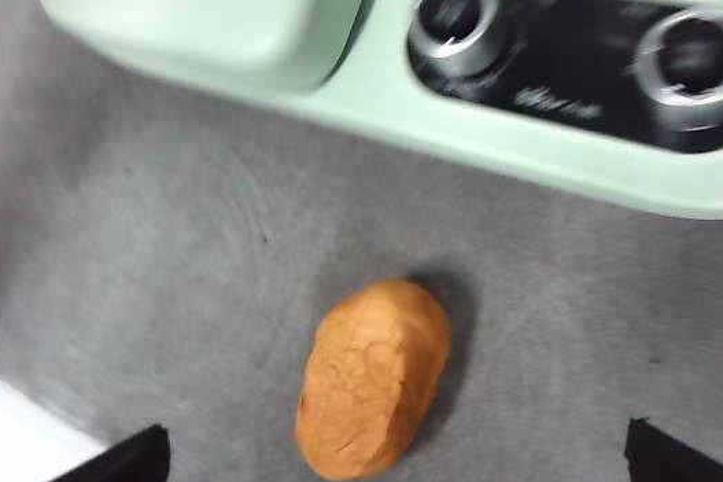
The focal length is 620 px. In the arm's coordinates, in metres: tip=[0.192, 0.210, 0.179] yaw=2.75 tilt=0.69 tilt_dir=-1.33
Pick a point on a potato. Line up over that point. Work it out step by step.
Potato: pixel (373, 376)
Going straight down, the gripper lands at: (556, 422)
Gap right in the image ≈ -0.062 m
Gap up in the image ≈ 0.018 m
Image right, in the arm's axes = (cos(yaw), sin(yaw)) = (cos(2.75), sin(2.75)) = (-0.924, 0.382)
Image up, in the arm's axes = (-sin(yaw), cos(yaw)) = (-0.382, -0.924)
Move = gap right · image right + gap up · image up = -0.062 · (-0.924, 0.382) + 0.018 · (-0.382, -0.924) = (0.050, -0.040) m
New position = tip + move = (0.192, 0.210) + (0.050, -0.040) = (0.242, 0.170) m
Distance to move = √(0.050² + (-0.040)²) = 0.064 m
Lined up before the move (within 0.02 m)? 0.064 ≥ 0.02, so no
